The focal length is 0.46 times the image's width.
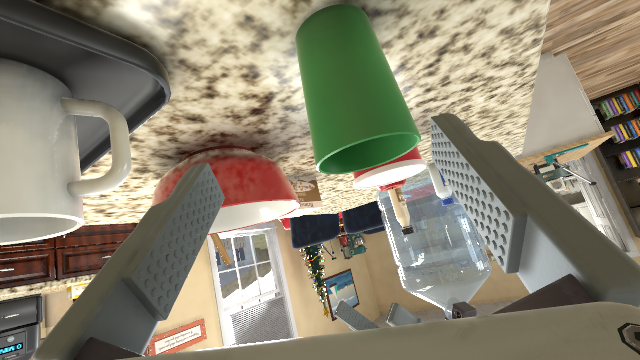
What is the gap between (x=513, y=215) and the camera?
7.5cm

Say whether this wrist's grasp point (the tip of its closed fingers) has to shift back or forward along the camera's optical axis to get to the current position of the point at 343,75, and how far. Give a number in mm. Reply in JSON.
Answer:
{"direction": "forward", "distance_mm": 49}

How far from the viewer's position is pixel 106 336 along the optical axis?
8.1 cm

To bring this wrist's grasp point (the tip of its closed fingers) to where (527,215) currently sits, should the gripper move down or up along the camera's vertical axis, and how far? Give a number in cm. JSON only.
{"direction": "down", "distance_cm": 1.8}

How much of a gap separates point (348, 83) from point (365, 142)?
7.1cm

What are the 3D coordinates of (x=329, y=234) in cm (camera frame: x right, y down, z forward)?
(7.9, 45.5, 253.3)

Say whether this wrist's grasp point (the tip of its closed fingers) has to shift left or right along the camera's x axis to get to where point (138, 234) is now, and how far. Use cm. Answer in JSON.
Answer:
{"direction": "left", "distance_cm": 6.2}

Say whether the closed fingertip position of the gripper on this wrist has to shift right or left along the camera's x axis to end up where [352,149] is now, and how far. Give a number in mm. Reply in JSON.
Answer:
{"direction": "right", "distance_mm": 28}

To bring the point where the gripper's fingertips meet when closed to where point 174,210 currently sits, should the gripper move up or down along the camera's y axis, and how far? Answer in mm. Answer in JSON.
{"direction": "down", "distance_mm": 21}

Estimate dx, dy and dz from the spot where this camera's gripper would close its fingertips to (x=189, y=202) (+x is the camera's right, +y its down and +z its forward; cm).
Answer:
(-5.3, 1.8, -2.1)

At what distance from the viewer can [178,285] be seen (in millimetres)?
108

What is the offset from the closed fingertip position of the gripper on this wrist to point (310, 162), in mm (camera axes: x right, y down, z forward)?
(-17, -23, 415)

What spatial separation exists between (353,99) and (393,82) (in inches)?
1.40

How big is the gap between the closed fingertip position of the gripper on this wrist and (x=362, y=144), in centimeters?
11.6

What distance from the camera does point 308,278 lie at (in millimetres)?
4273

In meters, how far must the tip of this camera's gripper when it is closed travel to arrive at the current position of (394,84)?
0.094

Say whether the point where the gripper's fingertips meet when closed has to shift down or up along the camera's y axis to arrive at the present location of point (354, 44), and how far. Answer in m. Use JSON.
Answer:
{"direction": "up", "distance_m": 0.081}

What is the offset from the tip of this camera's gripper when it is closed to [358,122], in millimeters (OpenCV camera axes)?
(24, -26, 38)

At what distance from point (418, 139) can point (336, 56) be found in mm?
78

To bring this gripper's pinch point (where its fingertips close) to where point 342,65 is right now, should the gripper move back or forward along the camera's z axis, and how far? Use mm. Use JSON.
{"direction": "forward", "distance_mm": 51}
